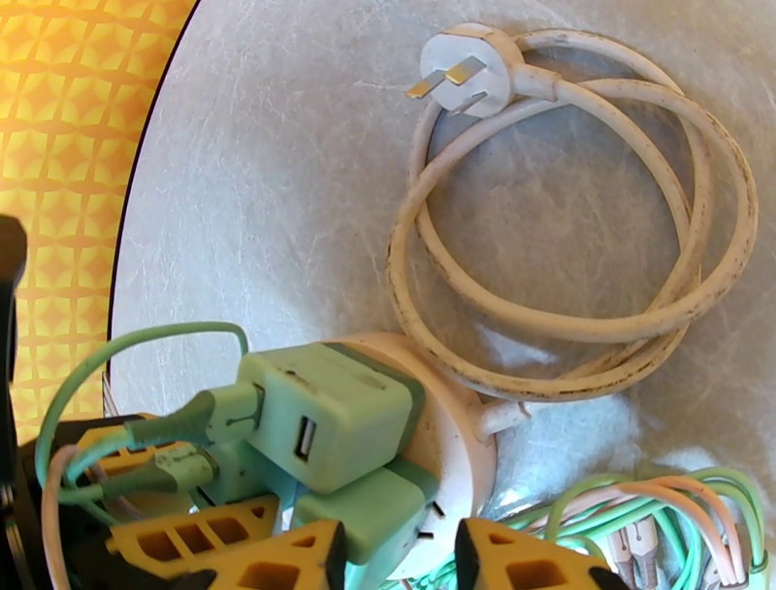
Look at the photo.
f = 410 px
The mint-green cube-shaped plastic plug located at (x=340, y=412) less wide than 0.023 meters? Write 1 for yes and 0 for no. 0
